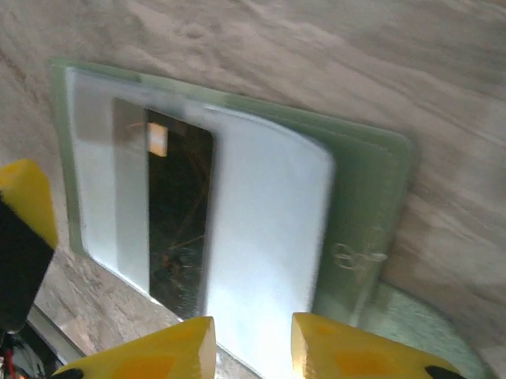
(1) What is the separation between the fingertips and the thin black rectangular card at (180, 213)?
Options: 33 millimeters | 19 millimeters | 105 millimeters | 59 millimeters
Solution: 59 millimeters
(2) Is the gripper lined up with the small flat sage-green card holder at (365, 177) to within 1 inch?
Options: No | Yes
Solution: No
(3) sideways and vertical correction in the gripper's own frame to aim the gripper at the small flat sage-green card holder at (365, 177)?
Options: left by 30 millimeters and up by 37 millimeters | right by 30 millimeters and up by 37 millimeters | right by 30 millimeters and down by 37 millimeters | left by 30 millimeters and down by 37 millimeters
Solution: right by 30 millimeters and up by 37 millimeters
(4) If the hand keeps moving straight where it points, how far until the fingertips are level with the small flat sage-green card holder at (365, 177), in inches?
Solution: 0.7 inches
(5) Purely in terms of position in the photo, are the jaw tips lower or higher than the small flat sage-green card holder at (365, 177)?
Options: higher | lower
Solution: lower
